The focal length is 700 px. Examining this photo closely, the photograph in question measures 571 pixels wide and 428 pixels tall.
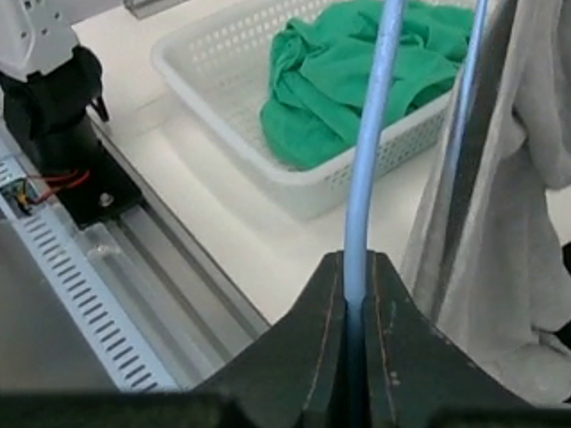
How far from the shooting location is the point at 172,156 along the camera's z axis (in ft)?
2.522

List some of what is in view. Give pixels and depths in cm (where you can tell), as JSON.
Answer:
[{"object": "white basket", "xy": [210, 38], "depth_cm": 75.6}, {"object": "blue hanger", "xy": [391, 15]}, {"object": "green cloth", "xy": [357, 76]}]

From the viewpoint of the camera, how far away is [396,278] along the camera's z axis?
0.122 metres

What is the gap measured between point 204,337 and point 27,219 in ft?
0.772

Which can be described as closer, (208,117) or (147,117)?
(208,117)

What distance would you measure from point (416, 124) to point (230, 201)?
0.207m

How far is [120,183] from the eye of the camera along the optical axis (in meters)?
0.731

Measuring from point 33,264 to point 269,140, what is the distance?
0.845ft

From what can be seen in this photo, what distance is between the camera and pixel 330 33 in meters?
0.735

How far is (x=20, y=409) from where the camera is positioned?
0.117 feet

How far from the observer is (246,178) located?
74.0 cm

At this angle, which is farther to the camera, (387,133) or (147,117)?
(147,117)

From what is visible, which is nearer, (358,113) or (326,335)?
(326,335)

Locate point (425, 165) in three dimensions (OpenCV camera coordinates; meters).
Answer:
(0.149, -0.051, 0.732)

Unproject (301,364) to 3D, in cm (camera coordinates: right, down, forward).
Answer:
(0.2, 1.8, 8.7)

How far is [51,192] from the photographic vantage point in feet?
2.411

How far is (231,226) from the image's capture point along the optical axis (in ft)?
2.291

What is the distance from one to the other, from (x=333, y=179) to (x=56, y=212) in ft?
0.935
